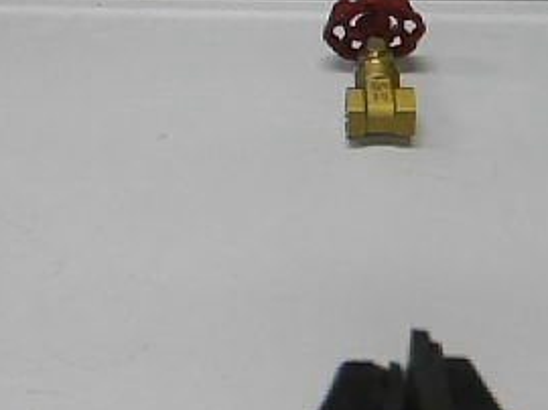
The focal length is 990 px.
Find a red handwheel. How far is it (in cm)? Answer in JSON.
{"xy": [366, 17], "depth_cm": 51.3}
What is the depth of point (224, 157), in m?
0.484
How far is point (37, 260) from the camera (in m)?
0.434
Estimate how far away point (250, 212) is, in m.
0.460
